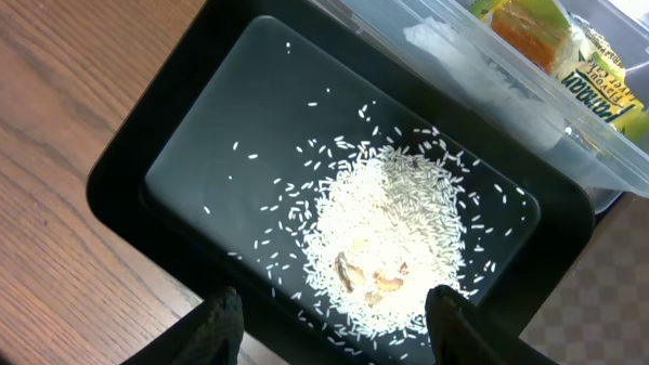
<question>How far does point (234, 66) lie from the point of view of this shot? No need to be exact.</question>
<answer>26 centimetres</answer>
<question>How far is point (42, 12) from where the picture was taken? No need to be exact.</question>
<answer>27 centimetres</answer>
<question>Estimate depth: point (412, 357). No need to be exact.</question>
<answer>25 centimetres</answer>
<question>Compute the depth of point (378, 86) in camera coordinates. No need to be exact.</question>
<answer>24 centimetres</answer>
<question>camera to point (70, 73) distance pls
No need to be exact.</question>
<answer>27 centimetres</answer>
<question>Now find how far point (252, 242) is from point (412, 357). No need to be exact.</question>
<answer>14 centimetres</answer>
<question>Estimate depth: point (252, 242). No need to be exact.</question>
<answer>25 centimetres</answer>
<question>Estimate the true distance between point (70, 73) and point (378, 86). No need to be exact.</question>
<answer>23 centimetres</answer>
